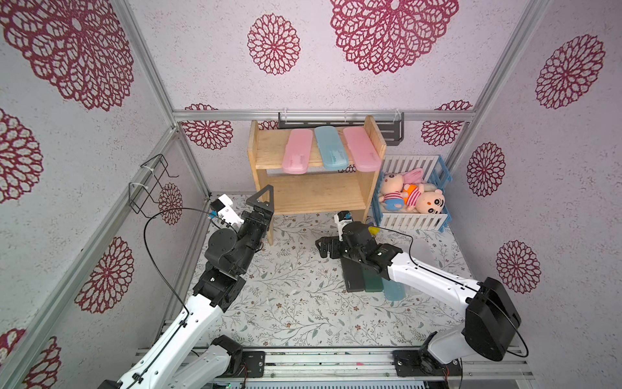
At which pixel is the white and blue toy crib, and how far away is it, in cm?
(437, 176), 115.4 cm
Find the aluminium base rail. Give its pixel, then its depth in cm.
(402, 368), 74.1 cm
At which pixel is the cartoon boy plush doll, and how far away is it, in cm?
(417, 200), 105.1 cm
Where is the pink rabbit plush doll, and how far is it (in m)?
(392, 198), 1.070 m
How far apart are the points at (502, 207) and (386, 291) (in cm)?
50.6
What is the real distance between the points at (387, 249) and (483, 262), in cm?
59.3
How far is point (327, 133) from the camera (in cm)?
80.5
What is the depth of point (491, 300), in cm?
48.4
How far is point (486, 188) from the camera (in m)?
0.94
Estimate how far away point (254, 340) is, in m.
0.81
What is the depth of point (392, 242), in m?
1.05
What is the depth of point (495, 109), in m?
0.89
